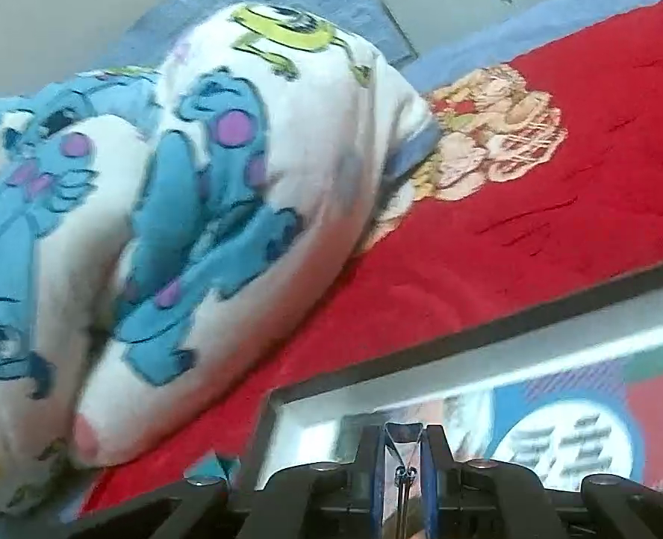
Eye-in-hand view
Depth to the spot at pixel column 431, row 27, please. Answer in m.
I'd say 1.057 meters.
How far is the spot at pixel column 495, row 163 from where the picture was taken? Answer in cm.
48.4 centimeters or so.
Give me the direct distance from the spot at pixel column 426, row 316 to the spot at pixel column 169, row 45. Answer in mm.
Somewhere around 976 millimeters.
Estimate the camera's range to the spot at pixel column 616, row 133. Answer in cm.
Estimated at 40.5 centimeters.
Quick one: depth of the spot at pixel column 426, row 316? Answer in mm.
Depth: 387 millimeters.
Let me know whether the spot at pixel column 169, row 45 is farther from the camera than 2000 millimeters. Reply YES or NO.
NO
